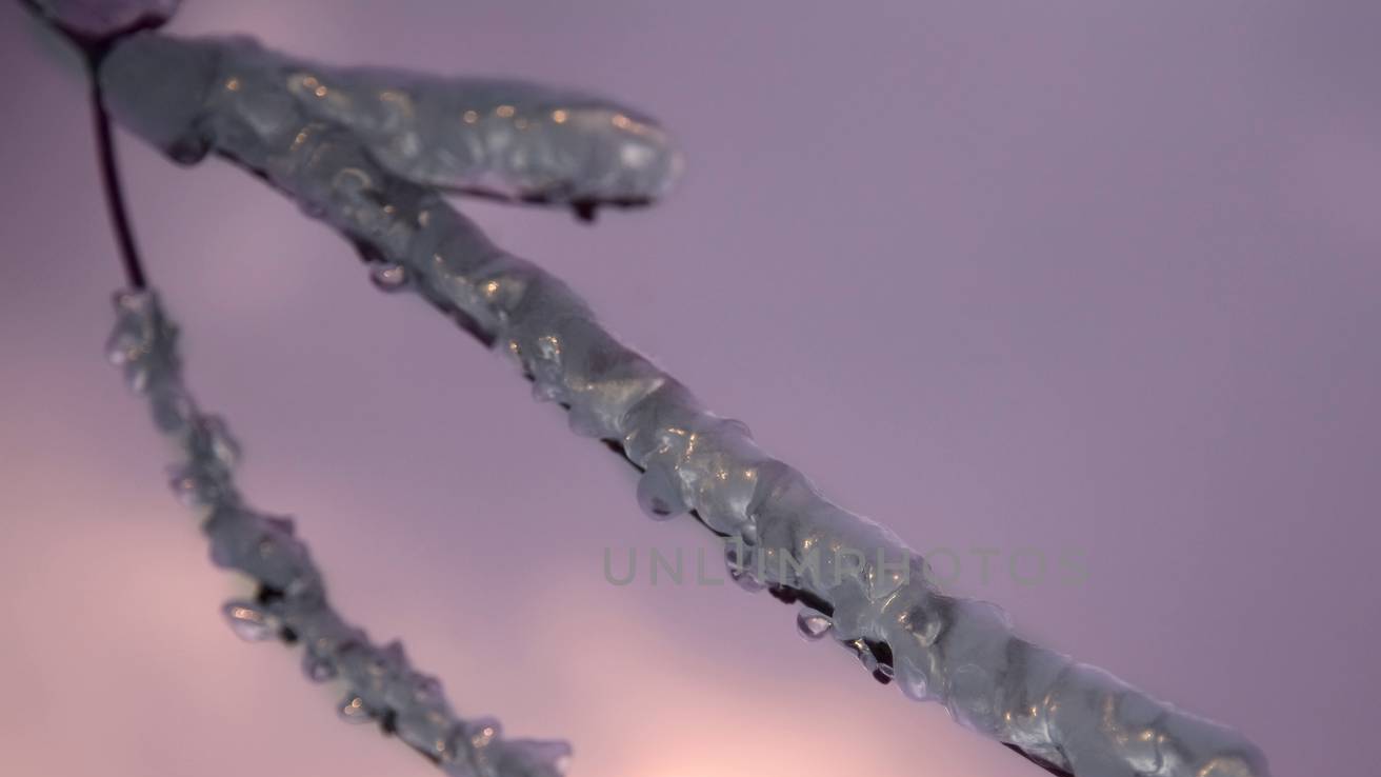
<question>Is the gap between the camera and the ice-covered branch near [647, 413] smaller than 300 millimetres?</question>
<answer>Yes</answer>
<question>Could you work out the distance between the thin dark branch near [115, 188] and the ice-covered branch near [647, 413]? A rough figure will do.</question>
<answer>~55 millimetres</answer>
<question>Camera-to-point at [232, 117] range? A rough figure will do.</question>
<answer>About 155 millimetres.</answer>
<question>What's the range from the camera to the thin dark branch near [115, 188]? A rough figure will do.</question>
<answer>The depth is 155 millimetres.</answer>
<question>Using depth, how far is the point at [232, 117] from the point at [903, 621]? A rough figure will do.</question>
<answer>The distance is about 80 millimetres.</answer>
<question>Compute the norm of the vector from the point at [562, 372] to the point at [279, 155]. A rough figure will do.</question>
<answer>34 millimetres</answer>
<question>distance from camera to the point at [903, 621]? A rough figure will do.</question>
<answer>Estimated at 147 millimetres.</answer>
